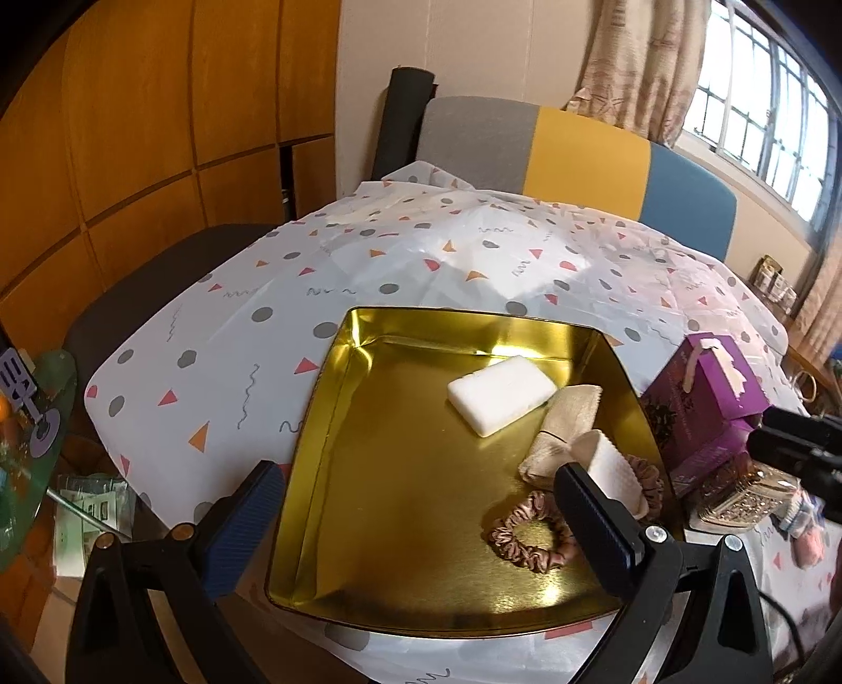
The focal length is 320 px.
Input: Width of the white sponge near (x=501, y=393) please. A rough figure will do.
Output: 6 centimetres
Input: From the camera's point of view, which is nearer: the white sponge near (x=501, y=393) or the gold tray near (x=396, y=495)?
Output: The gold tray
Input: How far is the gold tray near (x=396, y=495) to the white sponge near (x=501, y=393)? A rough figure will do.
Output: 13 centimetres
